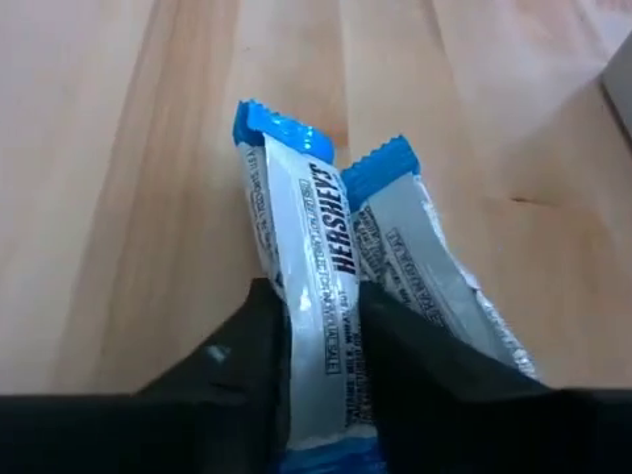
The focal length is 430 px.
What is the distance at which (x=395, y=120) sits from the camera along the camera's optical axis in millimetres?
136

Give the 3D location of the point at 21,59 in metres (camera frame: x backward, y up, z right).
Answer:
(-0.112, 0.049, -0.082)

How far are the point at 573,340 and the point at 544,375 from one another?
0.047 ft

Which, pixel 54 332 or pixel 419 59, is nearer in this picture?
pixel 54 332

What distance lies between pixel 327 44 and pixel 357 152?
0.047m

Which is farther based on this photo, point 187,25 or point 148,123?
point 187,25

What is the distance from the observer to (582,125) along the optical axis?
15.7 centimetres

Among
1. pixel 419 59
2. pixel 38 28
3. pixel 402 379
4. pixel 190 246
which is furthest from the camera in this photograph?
pixel 419 59

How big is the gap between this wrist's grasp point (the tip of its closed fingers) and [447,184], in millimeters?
52

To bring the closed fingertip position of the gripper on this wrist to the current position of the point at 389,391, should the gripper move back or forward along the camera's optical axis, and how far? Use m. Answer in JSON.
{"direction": "back", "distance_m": 0.026}

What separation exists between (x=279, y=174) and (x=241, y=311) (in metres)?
0.030

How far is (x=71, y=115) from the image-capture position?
10.8 cm

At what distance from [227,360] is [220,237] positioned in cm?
4.1

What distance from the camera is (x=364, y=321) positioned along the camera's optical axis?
0.093 meters

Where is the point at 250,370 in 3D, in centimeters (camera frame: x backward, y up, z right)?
(-6.4, -2.0, -1.0)

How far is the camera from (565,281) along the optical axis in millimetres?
121

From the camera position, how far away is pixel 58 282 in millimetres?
87

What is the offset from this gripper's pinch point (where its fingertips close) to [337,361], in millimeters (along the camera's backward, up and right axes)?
(25, -6, 2)

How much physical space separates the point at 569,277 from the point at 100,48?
0.148m

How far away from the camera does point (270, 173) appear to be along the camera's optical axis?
0.090 metres

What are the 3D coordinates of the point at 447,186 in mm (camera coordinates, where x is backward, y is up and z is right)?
(-127, 15, 38)

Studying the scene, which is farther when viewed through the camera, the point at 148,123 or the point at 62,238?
the point at 148,123

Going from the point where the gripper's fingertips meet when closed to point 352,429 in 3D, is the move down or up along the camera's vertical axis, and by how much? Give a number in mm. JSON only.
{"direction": "down", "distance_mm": 20}

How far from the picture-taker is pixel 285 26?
0.146 meters

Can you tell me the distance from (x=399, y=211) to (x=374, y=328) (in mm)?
28

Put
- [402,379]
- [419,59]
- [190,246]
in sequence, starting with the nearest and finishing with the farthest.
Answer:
[402,379], [190,246], [419,59]

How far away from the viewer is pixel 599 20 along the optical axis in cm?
19.7
